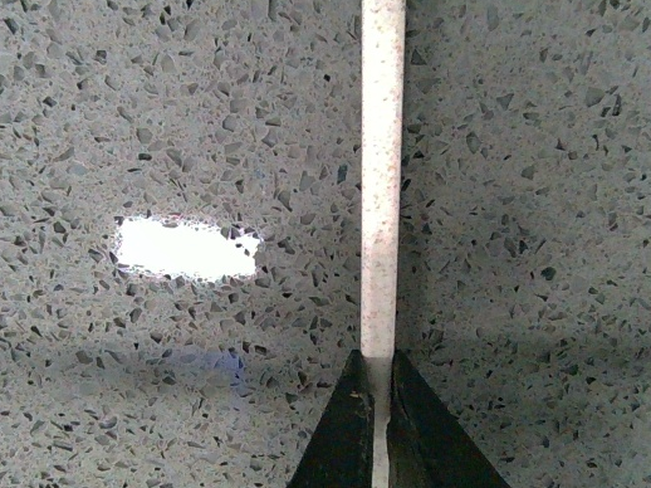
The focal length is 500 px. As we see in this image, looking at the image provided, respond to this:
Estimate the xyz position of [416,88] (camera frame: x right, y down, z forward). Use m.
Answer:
(0.016, -0.028, 0.091)

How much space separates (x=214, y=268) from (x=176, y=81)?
0.036 metres

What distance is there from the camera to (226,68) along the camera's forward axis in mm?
90

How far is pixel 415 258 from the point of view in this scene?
0.098m

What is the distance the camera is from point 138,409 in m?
0.106

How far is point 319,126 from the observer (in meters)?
0.092

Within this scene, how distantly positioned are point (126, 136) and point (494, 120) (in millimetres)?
68

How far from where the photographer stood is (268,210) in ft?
0.315

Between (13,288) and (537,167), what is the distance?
0.347ft

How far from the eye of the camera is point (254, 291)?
10.0 cm

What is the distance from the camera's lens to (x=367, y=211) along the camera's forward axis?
90 millimetres

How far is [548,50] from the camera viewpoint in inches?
3.52

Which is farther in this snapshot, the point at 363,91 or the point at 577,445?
the point at 577,445

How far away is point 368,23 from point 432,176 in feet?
0.096

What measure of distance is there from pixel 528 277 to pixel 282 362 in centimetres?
5.2

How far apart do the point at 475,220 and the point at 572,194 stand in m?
0.019

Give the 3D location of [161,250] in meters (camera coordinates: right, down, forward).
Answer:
(-0.032, 0.001, 0.098)

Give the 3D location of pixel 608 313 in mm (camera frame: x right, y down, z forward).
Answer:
(57, 14, 101)

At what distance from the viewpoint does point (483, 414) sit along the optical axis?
4.17 inches
